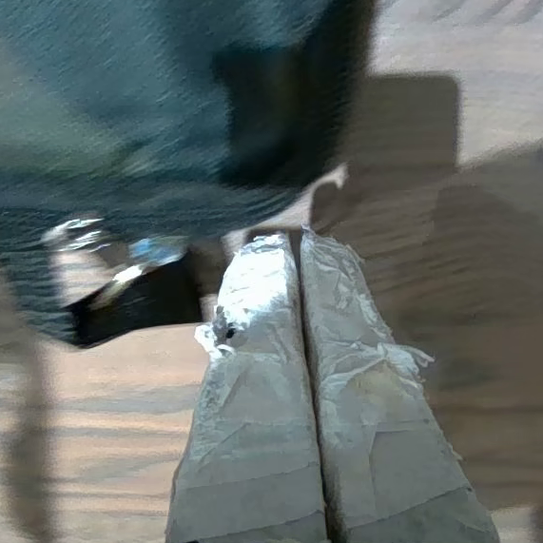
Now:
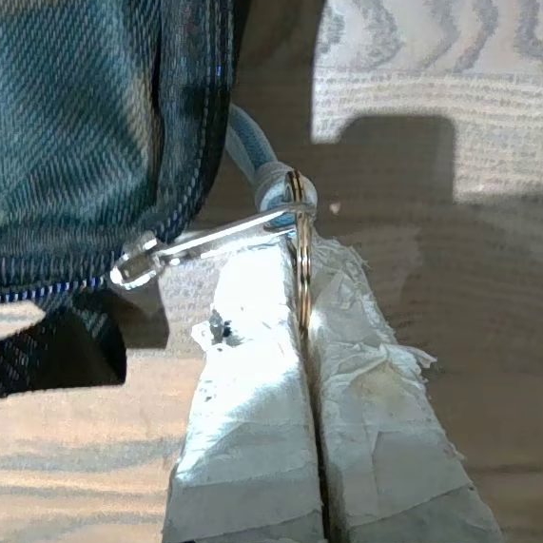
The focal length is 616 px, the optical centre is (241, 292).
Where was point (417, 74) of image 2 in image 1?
[484, 22]
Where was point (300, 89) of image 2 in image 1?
[367, 41]
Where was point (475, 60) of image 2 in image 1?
[542, 6]
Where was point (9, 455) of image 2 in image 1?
[82, 398]
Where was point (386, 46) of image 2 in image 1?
out of view
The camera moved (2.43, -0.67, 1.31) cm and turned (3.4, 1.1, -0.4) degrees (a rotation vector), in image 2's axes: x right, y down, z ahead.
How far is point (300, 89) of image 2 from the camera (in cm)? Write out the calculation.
Match in image 1: (367, 41)
Lens distortion: small
Without the rotation = (367, 41) rotated by (-3.4, -1.1, 0.4) degrees = (354, 84)
Parallax in x = 354 - 300 = 54 px
Pixels from centre = 354 - 241 = 113 px
Depth = (focal length · move right - pixels from centre · move ahead) / parallax = (616 · 2.43 - 113 · 1.31) / 54 = (1496.88 - 148.03) / 54 = 1348.85 / 54 = 25.0 cm
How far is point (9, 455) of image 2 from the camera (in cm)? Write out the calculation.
Match in image 1: (82, 398)
Lens distortion: small
Without the rotation = (82, 398) rotated by (-3.4, -1.1, 0.4) degrees = (66, 436)
Parallax in x = 66 - 9 = 57 px
Pixels from centre = 66 - 241 = -175 px
Depth = (focal length · move right - pixels from centre · move ahead) / parallax = (616 · 2.43 - (-175) · 1.31) / 57 = (1496.88 - (-229.25)) / 57 = 1726.13 / 57 = 30.3 cm
